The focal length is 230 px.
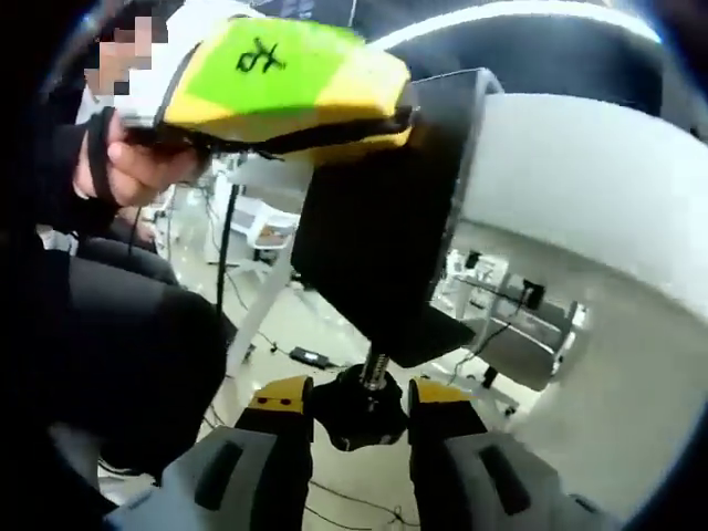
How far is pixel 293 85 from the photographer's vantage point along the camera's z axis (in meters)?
0.025

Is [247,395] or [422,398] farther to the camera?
[247,395]

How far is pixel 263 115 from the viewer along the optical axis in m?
0.028

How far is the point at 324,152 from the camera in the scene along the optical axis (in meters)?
0.045

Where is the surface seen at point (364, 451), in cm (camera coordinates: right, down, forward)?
(0.1, 61.7, 59.5)

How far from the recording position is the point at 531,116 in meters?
0.022

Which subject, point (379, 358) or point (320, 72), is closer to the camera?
point (320, 72)

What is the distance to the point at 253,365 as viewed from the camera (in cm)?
83.8

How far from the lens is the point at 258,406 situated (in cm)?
6.8

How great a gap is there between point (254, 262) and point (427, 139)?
5.709 feet

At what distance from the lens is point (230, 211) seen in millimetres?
784

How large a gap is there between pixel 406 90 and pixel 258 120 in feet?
0.077

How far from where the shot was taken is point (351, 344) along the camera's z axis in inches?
48.93

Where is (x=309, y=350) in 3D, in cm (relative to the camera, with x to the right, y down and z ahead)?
(-27.0, 41.2, 107.4)

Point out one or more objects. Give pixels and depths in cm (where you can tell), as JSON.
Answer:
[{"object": "black knob", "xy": [360, 414], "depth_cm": 7.4}, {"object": "white desk", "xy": [586, 166]}, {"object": "threaded screw", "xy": [376, 365], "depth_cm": 7.2}, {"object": "black clamp fixture", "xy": [382, 221], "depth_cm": 4.0}]

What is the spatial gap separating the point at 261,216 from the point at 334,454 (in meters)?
1.252

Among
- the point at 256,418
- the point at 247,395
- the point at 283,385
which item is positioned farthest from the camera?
the point at 247,395

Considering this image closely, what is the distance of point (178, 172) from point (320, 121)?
84mm
